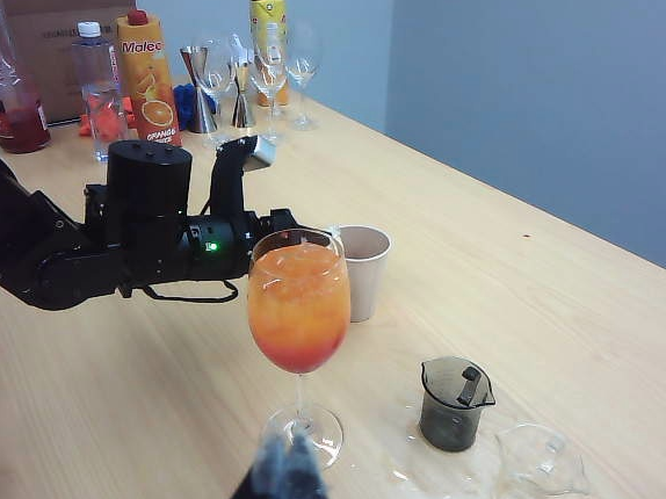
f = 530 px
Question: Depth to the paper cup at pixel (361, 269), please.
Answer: 55.9 cm

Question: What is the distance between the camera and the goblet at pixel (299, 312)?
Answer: 36.0 cm

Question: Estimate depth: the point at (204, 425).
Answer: 48.9 cm

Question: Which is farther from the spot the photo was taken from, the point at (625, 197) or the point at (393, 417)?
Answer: the point at (625, 197)

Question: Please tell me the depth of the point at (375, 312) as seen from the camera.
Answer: 62.3 cm

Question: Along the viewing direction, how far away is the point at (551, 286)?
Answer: 67.1 cm

